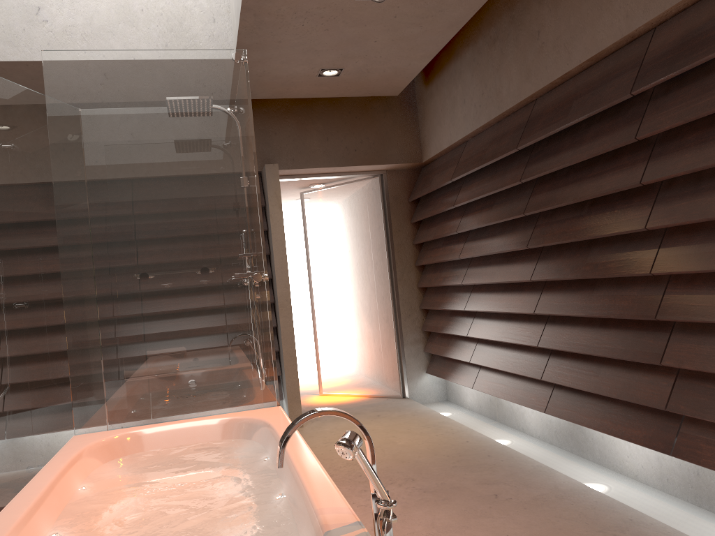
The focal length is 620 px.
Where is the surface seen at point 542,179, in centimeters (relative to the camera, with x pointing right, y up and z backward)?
(105, 51, -352)

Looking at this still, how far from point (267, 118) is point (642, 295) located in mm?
3262

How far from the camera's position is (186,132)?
2.87m

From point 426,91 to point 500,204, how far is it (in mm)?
1534

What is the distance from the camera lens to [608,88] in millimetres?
2807

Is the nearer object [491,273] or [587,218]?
[587,218]

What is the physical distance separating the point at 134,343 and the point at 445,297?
109 inches

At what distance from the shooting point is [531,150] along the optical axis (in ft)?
11.8

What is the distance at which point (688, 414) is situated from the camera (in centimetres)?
245

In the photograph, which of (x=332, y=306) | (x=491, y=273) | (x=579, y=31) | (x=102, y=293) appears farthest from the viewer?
(x=332, y=306)

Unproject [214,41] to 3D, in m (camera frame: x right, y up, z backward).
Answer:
(-0.89, 1.40, -3.83)

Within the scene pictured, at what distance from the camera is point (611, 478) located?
3.13 meters

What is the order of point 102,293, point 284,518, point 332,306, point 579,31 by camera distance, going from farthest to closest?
1. point 332,306
2. point 579,31
3. point 102,293
4. point 284,518

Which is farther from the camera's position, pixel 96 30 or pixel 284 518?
pixel 96 30

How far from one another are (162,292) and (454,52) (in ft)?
9.22

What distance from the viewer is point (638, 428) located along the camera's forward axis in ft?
9.16

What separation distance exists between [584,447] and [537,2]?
2469mm

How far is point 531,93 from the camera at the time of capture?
350 centimetres

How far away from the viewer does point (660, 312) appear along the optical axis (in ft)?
8.39

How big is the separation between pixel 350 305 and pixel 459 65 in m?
2.34

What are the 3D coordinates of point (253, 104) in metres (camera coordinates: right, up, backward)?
(-0.83, 1.30, -4.93)

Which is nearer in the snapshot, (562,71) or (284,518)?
(284,518)

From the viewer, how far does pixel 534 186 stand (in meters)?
3.57
